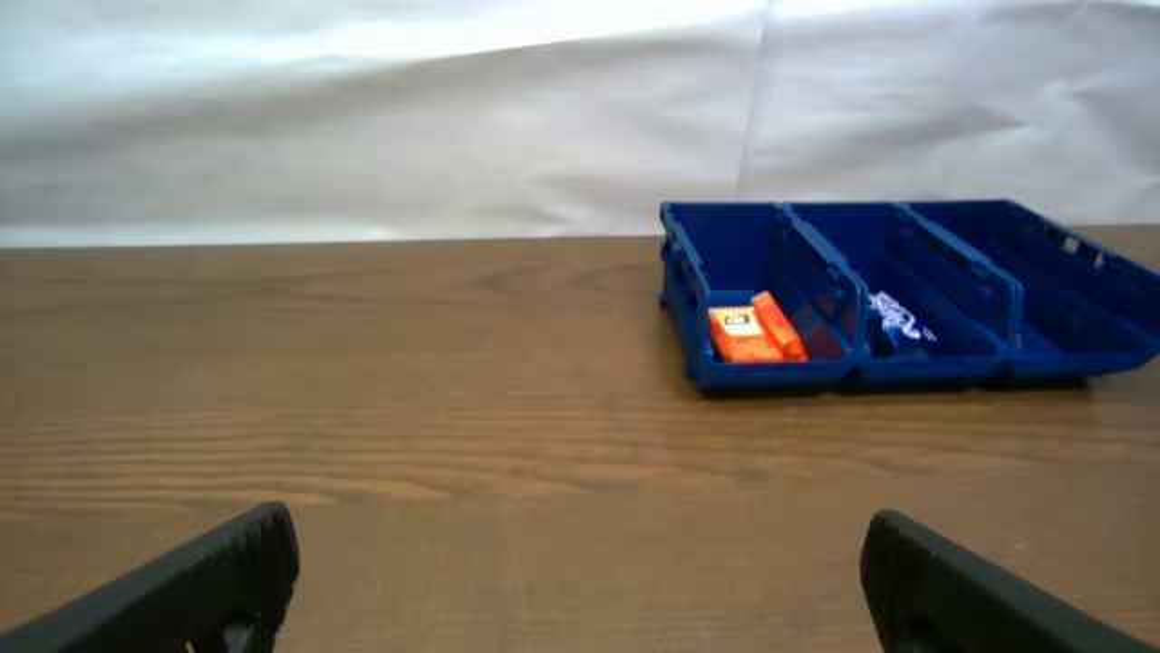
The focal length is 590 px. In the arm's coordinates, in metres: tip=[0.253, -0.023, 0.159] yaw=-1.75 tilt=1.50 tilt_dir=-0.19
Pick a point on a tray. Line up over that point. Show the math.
Tray: at (943, 365)
Spot straight below the gripper: below the picture
Offset right in the picture ≈ 0.228 m
Offset up in the picture ≈ 0.259 m
Picture right, in the arm's axes = (cos(yaw), sin(yaw)) = (cos(-1.75), sin(-1.75)) = (-0.178, -0.984)
Picture up, in the arm's axes = (-sin(yaw), cos(yaw)) = (0.984, -0.178)
Move = offset right * picture right + offset up * picture up = 0.228 * (-0.178, -0.984) + 0.259 * (0.984, -0.178) = (0.214, -0.270) m
Goal = tip + move = (0.253, -0.023) + (0.214, -0.270) = (0.467, -0.293) m
Distance to move = sqrt(0.214^2 + (-0.270)^2) = 0.345 m
Already lined up (within 0.02 m)? 0.345 >= 0.02, so no
